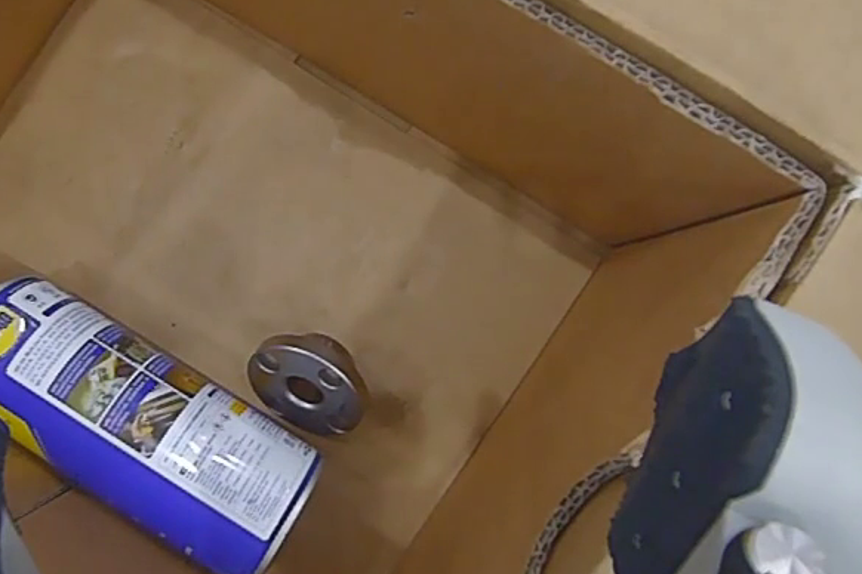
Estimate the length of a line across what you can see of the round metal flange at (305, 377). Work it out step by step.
Real size: about 5.6 cm
Edges: (266, 339), (354, 426)
Size in the image = sqrt((354 - 266)^2 + (426 - 339)^2) = 124 px
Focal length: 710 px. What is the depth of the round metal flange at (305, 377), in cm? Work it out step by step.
Depth = focal length * real size / size in the image = 710 * 5.6 / 124 = 32.1 cm
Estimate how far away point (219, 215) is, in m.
0.345
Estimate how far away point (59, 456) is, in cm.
28.6
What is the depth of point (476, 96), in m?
0.258
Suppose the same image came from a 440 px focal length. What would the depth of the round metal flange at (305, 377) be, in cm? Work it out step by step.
Depth = focal length * real size / size in the image = 440 * 5.6 / 124 = 19.9 cm
